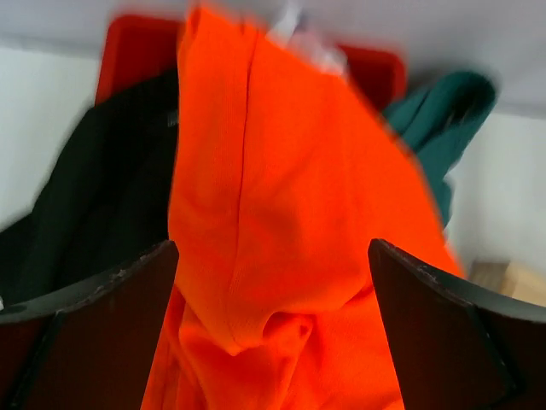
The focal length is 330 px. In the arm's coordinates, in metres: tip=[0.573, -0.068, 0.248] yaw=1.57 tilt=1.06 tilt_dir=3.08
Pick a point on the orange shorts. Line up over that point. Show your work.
Orange shorts: at (281, 238)
Spot straight below the gripper: (263, 250)
Offset right in the image: about 0.011 m
Offset up in the image: about 0.006 m
Image right, in the arm's axes = (cos(yaw), sin(yaw)) = (cos(1.57), sin(1.57)) = (0.001, 1.000)
Image up, in the arm's axes = (-sin(yaw), cos(yaw)) = (-1.000, 0.001)
Move = offset right * image right + offset up * image up = 0.011 * (0.001, 1.000) + 0.006 * (-1.000, 0.001) = (-0.006, 0.011) m
Target = tip + move = (0.573, -0.068) + (-0.006, 0.011) = (0.567, -0.057) m
Length of the move = sqrt((-0.006)^2 + 0.011^2) = 0.013 m
Lined up before the move (within 0.02 m)? 0.013 < 0.02, so yes
